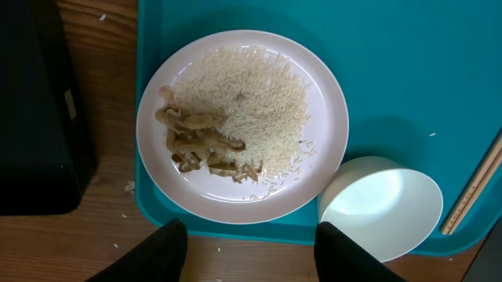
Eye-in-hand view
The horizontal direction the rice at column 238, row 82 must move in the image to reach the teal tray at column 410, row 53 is right.
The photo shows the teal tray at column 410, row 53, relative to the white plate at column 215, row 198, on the right.
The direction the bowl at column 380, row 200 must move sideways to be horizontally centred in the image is left.
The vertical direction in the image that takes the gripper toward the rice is up.
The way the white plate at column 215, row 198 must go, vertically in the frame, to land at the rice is up.
